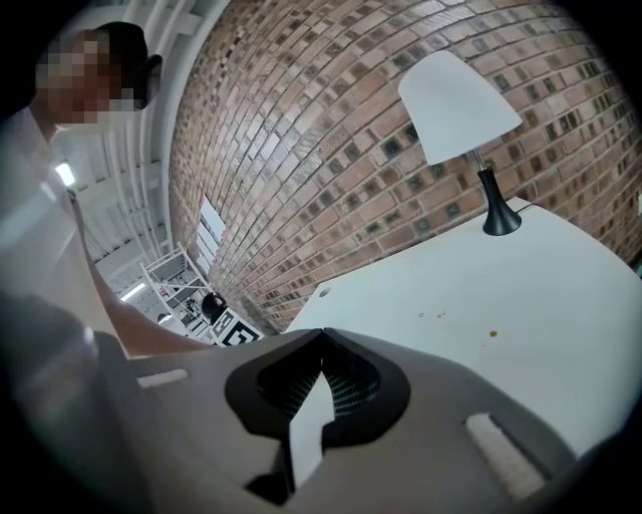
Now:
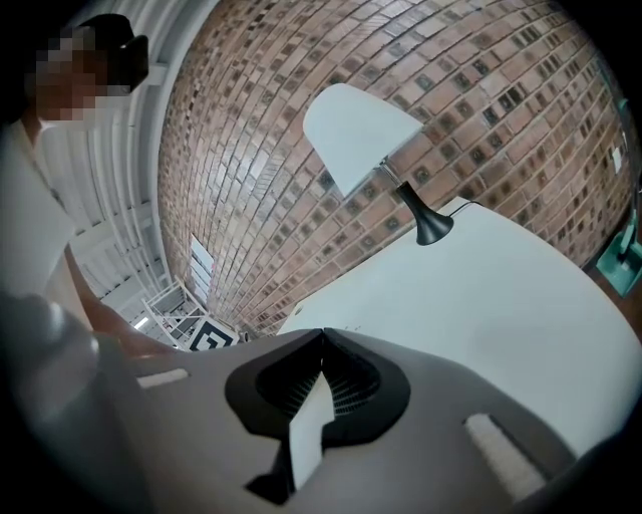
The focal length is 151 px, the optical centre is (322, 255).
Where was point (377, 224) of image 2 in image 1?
[437, 207]
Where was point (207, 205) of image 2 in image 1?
[229, 162]
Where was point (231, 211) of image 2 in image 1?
[259, 170]
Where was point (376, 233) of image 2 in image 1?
[434, 217]
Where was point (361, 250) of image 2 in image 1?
[412, 233]
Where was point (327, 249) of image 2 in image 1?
[373, 226]
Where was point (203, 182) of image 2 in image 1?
[229, 135]
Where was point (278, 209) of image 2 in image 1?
[323, 172]
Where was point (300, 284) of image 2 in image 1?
[328, 263]
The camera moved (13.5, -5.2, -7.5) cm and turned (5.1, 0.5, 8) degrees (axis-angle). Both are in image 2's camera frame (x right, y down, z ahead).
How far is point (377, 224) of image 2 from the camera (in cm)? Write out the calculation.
Same point in image 1: (437, 207)
Lens distortion: too large to triangulate
Estimated depth ≈ 45.9 cm
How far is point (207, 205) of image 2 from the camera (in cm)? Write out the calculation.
Same point in image 1: (229, 162)
Lens distortion: too large to triangulate
Estimated depth ≈ 73.1 cm
